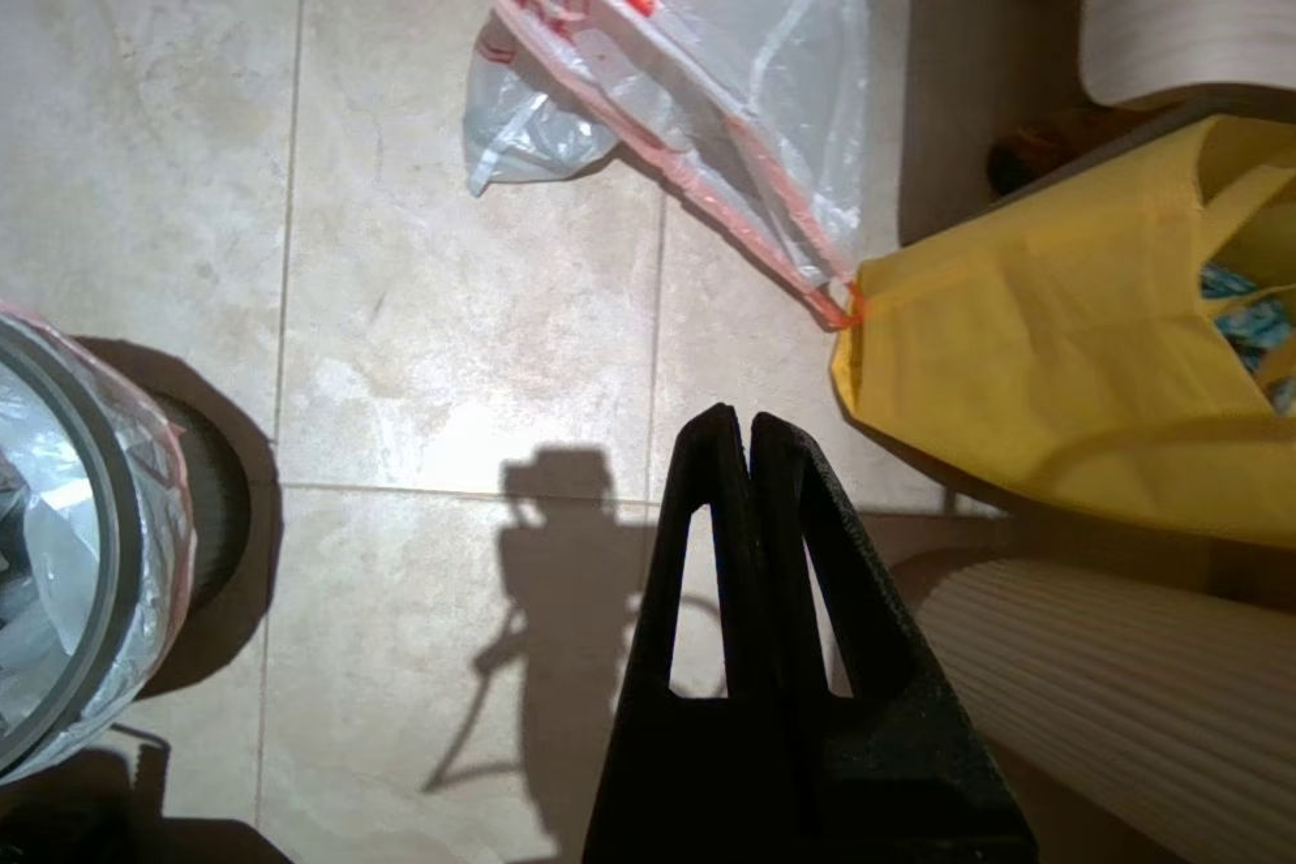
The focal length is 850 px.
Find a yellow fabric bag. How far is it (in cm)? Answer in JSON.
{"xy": [1037, 360], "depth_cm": 54.1}
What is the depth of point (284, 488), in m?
0.681
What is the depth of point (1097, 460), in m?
0.543
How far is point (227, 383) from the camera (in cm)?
67.2
